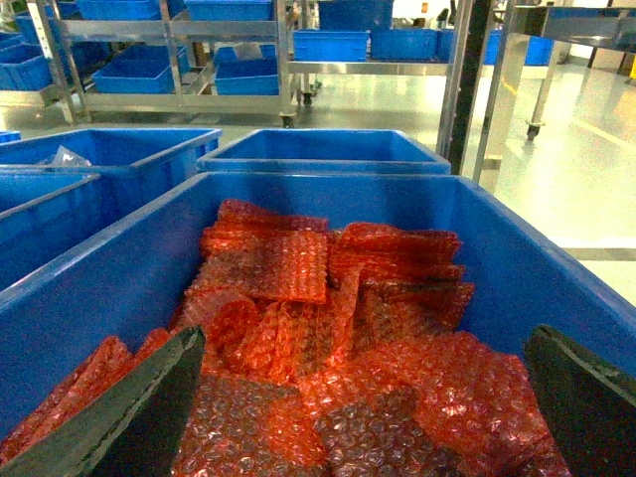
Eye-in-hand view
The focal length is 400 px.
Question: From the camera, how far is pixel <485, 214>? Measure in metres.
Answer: 0.396

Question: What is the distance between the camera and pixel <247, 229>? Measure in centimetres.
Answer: 48.0

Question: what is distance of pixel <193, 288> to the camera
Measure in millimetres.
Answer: 394

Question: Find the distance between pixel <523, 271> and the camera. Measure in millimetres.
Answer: 308

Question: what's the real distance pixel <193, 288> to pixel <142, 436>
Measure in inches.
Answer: 13.2

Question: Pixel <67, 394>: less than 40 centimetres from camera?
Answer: Yes

